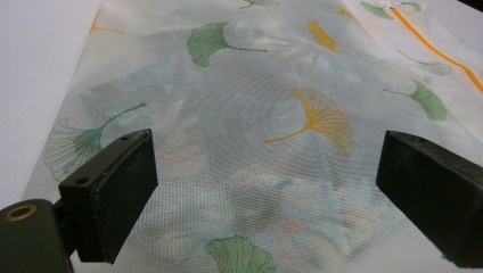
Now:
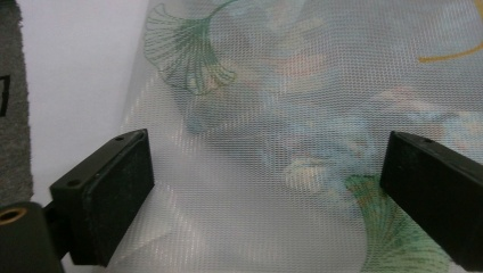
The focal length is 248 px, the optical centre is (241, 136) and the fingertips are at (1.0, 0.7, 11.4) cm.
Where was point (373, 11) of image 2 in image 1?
[229, 111]
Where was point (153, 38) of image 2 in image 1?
[53, 146]
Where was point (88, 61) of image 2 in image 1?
out of view
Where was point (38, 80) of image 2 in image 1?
out of view
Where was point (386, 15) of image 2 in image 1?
[239, 113]
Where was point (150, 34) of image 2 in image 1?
[52, 143]
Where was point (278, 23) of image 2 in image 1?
[163, 124]
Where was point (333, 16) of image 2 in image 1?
[203, 116]
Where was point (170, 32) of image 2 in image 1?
[68, 140]
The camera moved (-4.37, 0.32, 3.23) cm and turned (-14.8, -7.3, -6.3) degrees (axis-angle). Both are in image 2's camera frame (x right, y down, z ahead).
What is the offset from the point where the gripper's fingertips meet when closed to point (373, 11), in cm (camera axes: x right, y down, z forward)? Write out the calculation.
Match in image 1: (229, 111)
Lens distortion: small
Corrected for the turn = (229, 111) rotated by (14.8, 7.3, 6.3) degrees = (268, 43)
Disparity in x = 268 − 373 = -105 px
Pixels from centre = 268 − 241 = 27 px
Depth = (focal length × move right − pixels from centre × move ahead) / disparity = (248 × (-4.37) − 27 × 3.23) / (-105) = (-1083.76 − 87.21) / (-105) = -1170.97 / (-105) = 11.2 cm
Right of the camera = (x − centre x) × depth / focal length = (373 − 241) × 11.2 / 248 = 6.0 cm
Down from the camera = (y − centre y) × depth / focal length = (11 − 136) × 11.2 / 248 = -5.6 cm
Offset = (right, down, depth) − fingertips = (6.0, -5.6, 11.2) − (1.0, 0.7, 11.4) = (5.0, -6.3, -0.2) cm
Is that point where the fingertips would close? no
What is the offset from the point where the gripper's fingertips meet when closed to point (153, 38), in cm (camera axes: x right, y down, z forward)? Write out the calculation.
Match in image 1: (53, 146)
Lens distortion: small
Corrected for the turn = (53, 146) rotated by (14.8, 7.3, 6.3) degrees = (97, 65)
Disparity in x = 97 − 153 = -56 px
Pixels from centre = 97 − 241 = -144 px
Depth = (focal length × move right − pixels from centre × move ahead) / disparity = (248 × (-4.37) − (-144) × 3.23) / (-56) = (-1083.76 − (-465.12)) / (-56) = -618.64 / (-56) = 11.0 cm
Right of the camera = (x − centre x) × depth / focal length = (153 − 241) × 11.0 / 248 = -3.9 cm
Down from the camera = (y − centre y) × depth / focal length = (38 − 136) × 11.0 / 248 = -4.3 cm
Offset = (right, down, depth) − fingertips = (-3.9, -4.3, 11.0) − (1.0, 0.7, 11.4) = (-4.9, -5.0, -0.4) cm
Is that point where the fingertips would close? no
